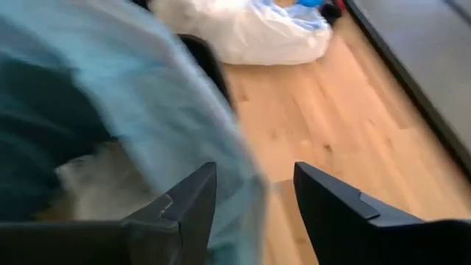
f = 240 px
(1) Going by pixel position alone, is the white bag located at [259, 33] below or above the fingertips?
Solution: In the shot, the white bag located at [259, 33] is above the fingertips.
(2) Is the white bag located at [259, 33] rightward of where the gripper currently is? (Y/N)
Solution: Y
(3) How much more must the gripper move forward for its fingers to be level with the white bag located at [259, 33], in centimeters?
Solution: About 42.6 centimeters, forward only.
